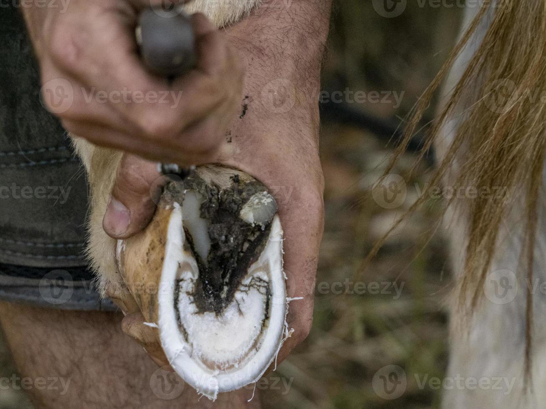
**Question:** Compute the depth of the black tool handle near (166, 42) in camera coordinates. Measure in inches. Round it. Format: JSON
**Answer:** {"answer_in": 13}

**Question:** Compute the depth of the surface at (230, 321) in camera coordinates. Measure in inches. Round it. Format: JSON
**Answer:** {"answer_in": 17}

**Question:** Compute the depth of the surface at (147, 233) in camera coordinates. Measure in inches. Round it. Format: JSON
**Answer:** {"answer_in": 17}

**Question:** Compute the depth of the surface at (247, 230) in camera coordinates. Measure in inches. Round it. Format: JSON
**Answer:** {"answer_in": 17}

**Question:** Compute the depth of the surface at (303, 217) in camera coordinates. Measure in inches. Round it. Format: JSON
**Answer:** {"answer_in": 18}

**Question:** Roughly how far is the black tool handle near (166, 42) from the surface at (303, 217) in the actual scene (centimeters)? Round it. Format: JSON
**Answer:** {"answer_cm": 16}

